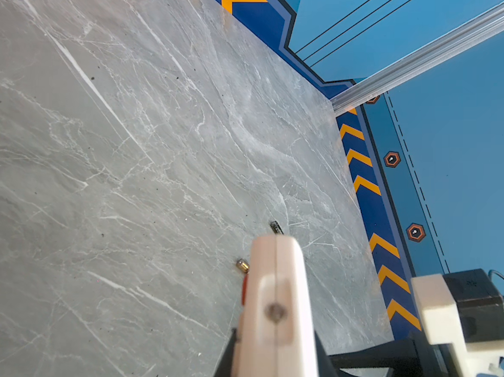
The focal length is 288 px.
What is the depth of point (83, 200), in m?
0.235
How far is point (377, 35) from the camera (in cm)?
70.6
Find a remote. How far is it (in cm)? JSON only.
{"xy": [274, 267], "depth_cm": 7.4}
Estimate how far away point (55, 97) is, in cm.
24.1
